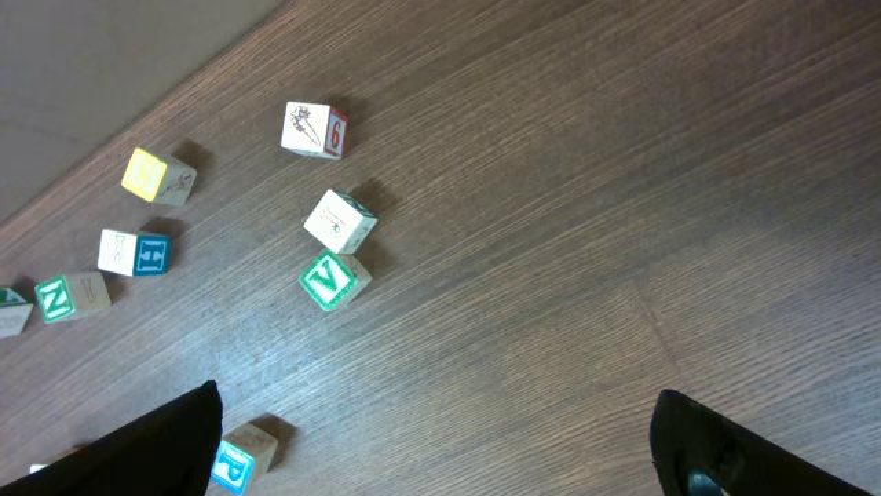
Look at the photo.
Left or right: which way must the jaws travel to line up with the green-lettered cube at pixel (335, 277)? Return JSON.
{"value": "left"}
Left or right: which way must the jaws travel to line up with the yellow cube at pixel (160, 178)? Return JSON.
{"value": "left"}
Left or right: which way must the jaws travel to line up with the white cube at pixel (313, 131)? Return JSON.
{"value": "left"}
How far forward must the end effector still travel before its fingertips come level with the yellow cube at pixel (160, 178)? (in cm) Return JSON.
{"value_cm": 22.3}
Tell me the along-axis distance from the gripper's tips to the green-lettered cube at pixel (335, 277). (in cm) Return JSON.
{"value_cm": 17.4}
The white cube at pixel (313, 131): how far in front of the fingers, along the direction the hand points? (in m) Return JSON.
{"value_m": 0.214}
